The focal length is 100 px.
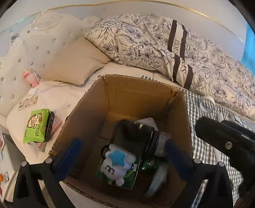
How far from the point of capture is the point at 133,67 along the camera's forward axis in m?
0.614

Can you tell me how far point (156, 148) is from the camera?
19.3 centimetres

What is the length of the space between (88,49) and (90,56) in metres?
0.068

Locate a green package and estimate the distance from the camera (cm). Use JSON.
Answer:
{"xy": [133, 177], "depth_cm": 15.5}

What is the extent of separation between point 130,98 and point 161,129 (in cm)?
14.0

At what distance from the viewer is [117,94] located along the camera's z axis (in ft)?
0.975

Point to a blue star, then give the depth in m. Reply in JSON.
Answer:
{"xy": [118, 163], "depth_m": 0.158}

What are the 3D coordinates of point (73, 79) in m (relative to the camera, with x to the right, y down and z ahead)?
(-0.271, -0.126, 0.452)

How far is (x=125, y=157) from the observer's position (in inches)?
6.56

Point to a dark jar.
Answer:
(140,132)

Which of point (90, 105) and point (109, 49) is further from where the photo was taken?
point (109, 49)

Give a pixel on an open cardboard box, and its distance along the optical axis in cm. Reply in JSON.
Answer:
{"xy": [143, 95], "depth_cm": 27.9}

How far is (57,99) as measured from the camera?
1.332 feet

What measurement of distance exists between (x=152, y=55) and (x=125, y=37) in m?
0.191

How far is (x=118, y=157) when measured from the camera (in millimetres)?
165

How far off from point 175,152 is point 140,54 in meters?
0.520

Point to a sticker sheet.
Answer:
[27,102]

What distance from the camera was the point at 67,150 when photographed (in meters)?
0.074

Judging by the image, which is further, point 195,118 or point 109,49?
point 109,49

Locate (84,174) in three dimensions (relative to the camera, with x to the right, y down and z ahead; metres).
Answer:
(-0.114, 0.187, 0.209)

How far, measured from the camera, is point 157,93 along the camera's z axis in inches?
10.31

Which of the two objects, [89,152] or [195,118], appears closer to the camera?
[89,152]

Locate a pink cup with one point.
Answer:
(31, 77)
